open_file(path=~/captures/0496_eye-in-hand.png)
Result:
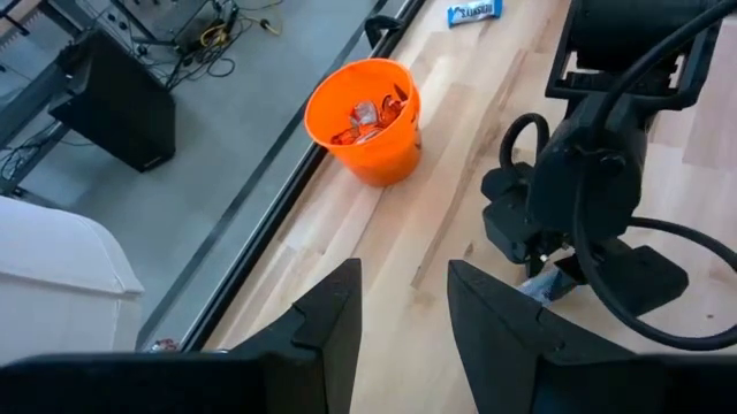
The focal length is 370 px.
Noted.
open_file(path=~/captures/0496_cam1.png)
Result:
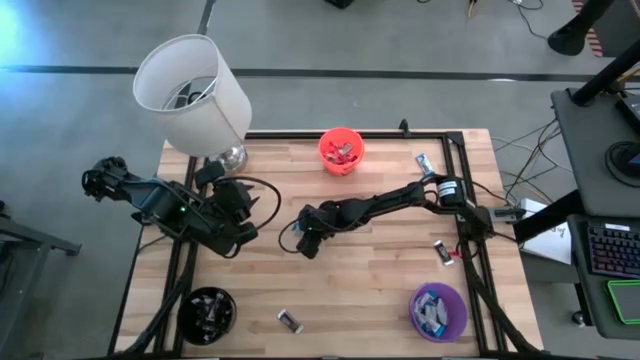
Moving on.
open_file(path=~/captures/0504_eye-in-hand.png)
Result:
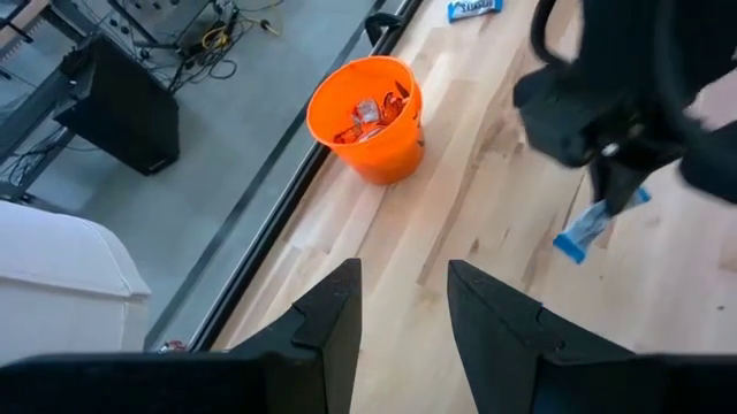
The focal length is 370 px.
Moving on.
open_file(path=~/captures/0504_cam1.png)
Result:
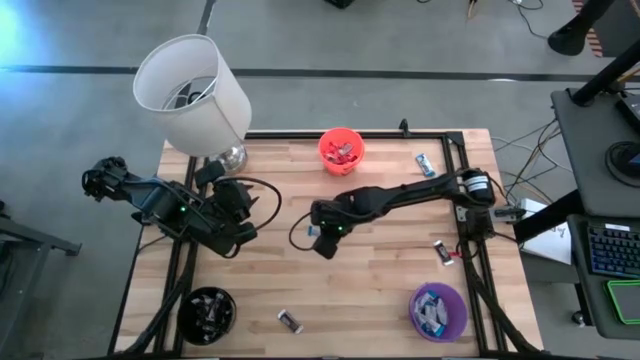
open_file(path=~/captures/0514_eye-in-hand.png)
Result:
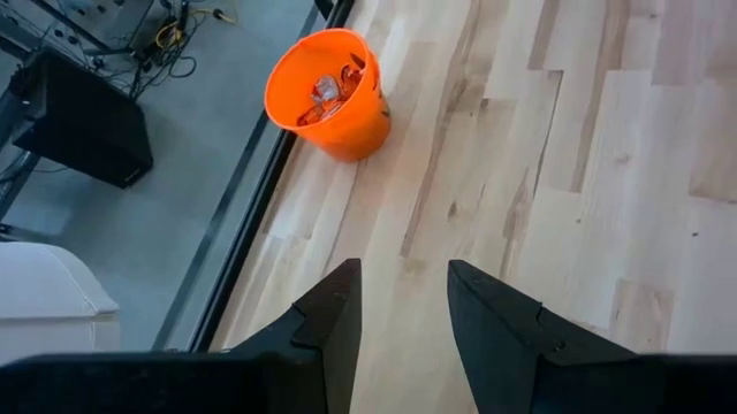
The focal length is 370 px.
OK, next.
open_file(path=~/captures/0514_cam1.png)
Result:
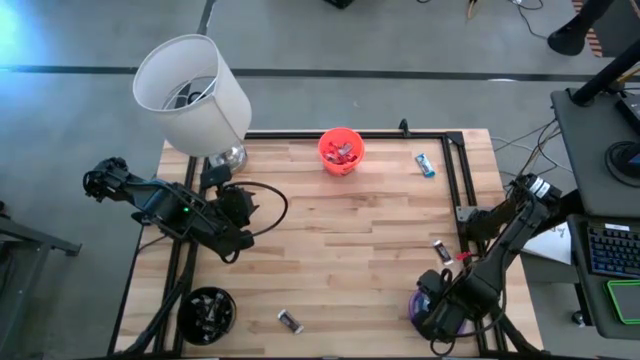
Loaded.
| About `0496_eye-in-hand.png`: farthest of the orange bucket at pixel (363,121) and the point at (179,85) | the point at (179,85) |
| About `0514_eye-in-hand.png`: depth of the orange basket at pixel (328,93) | 48.9 cm |
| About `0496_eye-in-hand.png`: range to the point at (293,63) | 227.3 cm |
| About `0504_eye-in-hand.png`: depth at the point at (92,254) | 23.5 cm |
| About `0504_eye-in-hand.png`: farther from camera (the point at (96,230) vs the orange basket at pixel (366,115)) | the orange basket at pixel (366,115) |
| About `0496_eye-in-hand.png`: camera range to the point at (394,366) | 41.2 cm |
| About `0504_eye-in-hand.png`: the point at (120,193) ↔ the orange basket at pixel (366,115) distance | 241.1 cm |
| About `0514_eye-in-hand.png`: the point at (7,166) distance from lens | 222.4 cm |
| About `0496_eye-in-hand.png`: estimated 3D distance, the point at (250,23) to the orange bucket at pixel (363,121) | 266.6 cm |
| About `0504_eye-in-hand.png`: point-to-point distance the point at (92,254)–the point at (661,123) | 36.9 cm |
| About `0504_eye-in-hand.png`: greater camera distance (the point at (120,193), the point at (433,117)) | the point at (120,193) |
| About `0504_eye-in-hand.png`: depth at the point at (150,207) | 215.7 cm |
